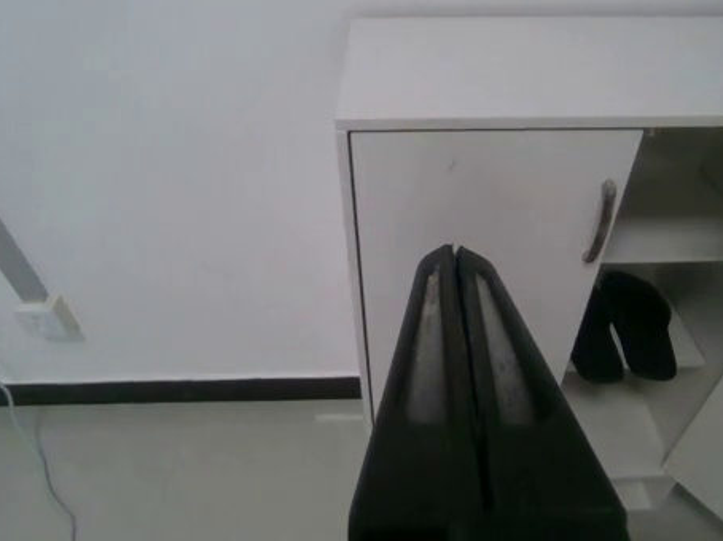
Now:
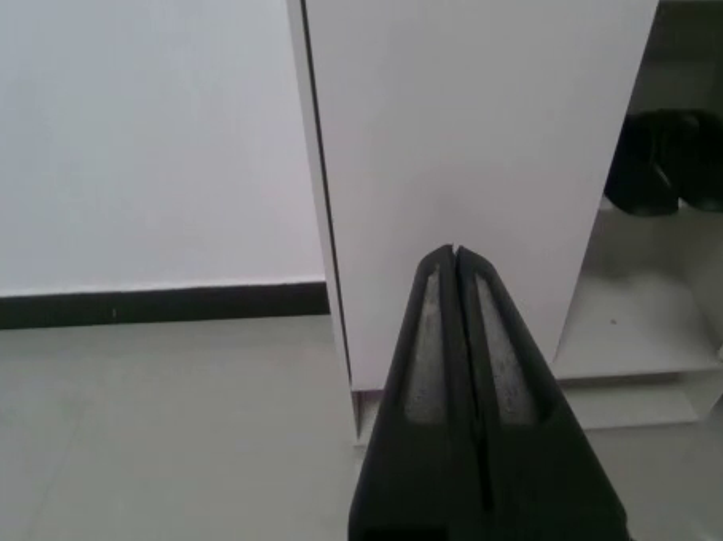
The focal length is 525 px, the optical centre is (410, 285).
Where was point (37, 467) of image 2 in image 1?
[136, 524]
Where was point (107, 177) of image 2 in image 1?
[195, 306]
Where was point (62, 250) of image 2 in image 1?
[153, 351]
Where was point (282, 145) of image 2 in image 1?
[330, 289]
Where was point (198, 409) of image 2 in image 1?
[256, 480]
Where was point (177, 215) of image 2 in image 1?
[245, 330]
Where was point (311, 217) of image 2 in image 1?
[349, 333]
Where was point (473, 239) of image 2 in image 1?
hidden
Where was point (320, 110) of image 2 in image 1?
[373, 353]
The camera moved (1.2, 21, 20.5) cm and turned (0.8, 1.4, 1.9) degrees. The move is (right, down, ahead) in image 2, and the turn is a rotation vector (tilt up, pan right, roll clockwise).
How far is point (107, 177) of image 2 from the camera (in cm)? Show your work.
Match in image 1: (195, 306)
Lens distortion: small
With the camera's turn undone = (195, 306) rotated by (-0.8, -1.4, -1.9) degrees = (181, 321)
Shift in y = 321 - 177 = 144 px
Pixels from centre = 321 - 285 = 36 px
Depth = (focal length * move down - pixels from centre * move ahead) / shift = (525 * 21 - 36 * 20.5) / 144 = (11025 - 738) / 144 = 10287 / 144 = 71.4 cm
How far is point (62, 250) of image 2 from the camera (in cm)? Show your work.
Match in image 1: (153, 351)
Lens distortion: small
With the camera's turn undone = (153, 351) rotated by (-0.8, -1.4, -1.9) degrees = (139, 368)
Shift in y = 368 - 250 = 118 px
Pixels from centre = 368 - 285 = 83 px
Depth = (focal length * move down - pixels from centre * move ahead) / shift = (525 * 21 - 83 * 20.5) / 118 = (11025 - 1701.5) / 118 = 9323.5 / 118 = 79.0 cm
